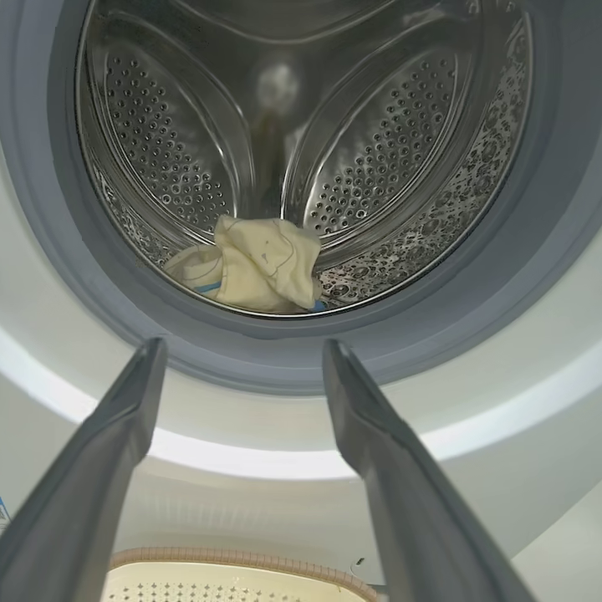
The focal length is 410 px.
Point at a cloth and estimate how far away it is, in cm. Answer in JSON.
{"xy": [252, 270], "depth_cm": 35.6}
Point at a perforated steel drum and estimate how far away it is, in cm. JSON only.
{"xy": [322, 114], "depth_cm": 54.3}
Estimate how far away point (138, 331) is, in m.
0.28
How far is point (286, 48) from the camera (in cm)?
49.3
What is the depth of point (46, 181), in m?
0.23
